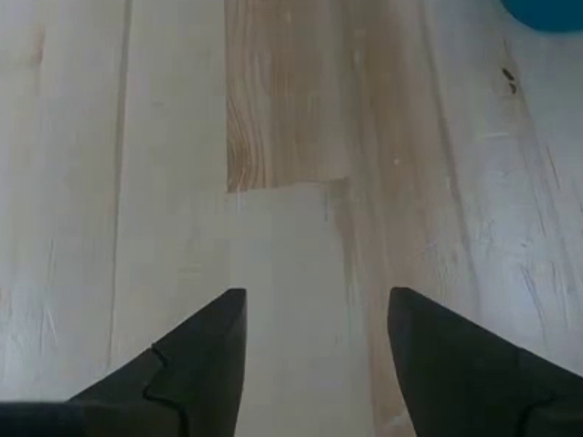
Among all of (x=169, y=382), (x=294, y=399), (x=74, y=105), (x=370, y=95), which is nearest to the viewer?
(x=169, y=382)

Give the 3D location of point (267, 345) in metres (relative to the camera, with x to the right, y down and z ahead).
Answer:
(-0.008, 0.041, 0.156)

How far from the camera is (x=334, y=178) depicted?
0.170m

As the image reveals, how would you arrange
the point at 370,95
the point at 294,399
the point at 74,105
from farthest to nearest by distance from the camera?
the point at 74,105
the point at 370,95
the point at 294,399

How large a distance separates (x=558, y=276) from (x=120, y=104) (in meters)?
0.172

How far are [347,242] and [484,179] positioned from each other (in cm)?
4.9

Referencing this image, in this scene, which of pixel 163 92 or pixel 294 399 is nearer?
pixel 294 399

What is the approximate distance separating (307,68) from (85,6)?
0.115 meters

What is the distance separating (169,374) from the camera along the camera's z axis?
0.066m

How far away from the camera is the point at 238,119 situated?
0.186 m

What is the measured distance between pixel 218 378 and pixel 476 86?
14.1 cm

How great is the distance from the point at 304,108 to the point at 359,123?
22mm

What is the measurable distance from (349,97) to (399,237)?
57 millimetres

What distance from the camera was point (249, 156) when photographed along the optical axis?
0.588 feet

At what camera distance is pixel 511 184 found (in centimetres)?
15.8

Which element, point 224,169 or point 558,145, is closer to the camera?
point 558,145

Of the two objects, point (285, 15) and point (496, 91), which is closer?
point (496, 91)

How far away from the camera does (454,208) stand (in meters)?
0.159

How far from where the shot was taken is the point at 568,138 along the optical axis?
0.521 ft

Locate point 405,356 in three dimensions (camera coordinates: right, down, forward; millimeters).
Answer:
(22, 27, 96)

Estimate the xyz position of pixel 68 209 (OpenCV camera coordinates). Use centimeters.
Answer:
(-8.8, -0.3, 18.7)

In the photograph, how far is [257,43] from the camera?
0.195m

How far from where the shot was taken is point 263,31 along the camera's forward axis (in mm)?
197
